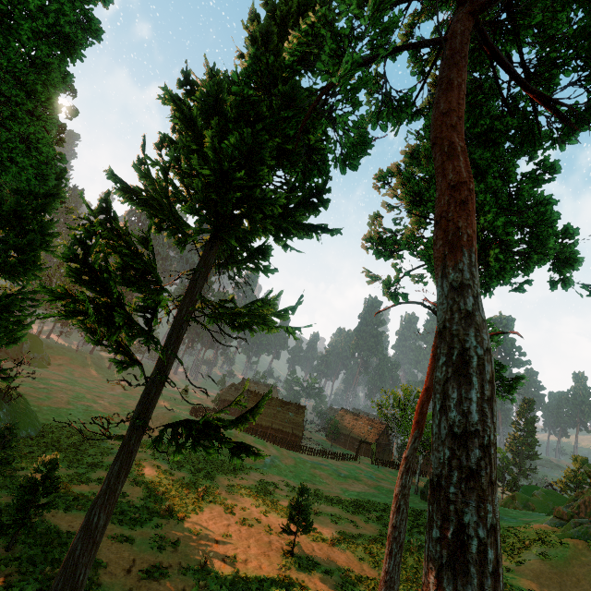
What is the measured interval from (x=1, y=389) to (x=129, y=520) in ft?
64.7

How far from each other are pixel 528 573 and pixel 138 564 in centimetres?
2189

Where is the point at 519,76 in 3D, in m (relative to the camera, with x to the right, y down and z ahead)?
(8.04, -7.87, 10.61)

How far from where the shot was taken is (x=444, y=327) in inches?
211

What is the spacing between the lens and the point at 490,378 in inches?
188

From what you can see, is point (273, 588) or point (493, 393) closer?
point (493, 393)

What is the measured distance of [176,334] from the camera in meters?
12.2

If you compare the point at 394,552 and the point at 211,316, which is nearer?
the point at 211,316

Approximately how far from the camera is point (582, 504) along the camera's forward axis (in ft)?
79.6

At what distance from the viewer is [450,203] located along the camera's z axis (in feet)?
20.7

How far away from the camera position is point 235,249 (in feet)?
49.2

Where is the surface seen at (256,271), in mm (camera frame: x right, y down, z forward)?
(-1978, -1187, 14891)

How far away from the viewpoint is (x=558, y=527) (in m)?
23.1

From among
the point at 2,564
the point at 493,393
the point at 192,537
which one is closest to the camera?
the point at 493,393

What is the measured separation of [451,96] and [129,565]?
70.6 ft

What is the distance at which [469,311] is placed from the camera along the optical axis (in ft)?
17.0

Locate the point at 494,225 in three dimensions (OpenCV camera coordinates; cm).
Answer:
(817, -286, 1213)

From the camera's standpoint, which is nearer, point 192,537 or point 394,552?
point 394,552

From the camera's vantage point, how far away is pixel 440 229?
20.4 feet

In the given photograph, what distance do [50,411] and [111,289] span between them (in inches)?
1369

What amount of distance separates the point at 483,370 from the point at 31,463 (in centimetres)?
2968

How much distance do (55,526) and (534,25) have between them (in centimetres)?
3165

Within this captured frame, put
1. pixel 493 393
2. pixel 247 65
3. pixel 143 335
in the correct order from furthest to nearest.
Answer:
pixel 247 65 > pixel 143 335 > pixel 493 393
